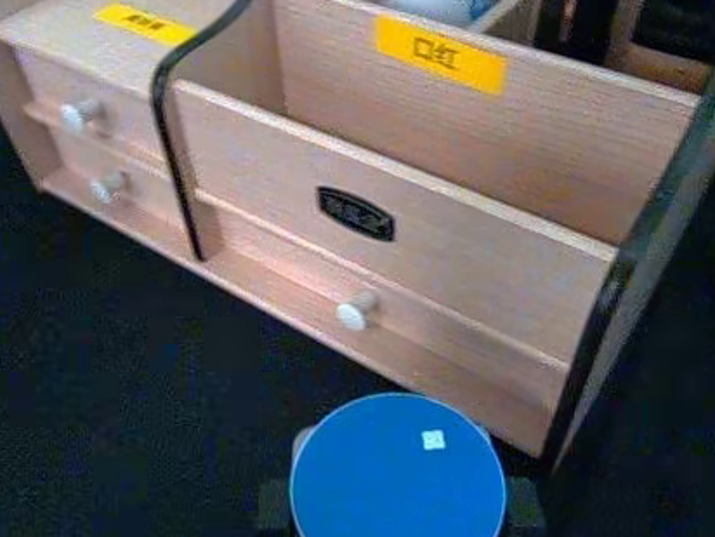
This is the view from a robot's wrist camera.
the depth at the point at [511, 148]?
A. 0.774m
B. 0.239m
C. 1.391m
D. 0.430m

B

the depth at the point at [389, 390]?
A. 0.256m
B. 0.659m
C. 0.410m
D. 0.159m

A

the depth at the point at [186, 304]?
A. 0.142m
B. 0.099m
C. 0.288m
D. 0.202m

C

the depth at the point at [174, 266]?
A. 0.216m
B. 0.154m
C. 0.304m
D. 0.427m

C

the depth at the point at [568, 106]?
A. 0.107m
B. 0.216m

B

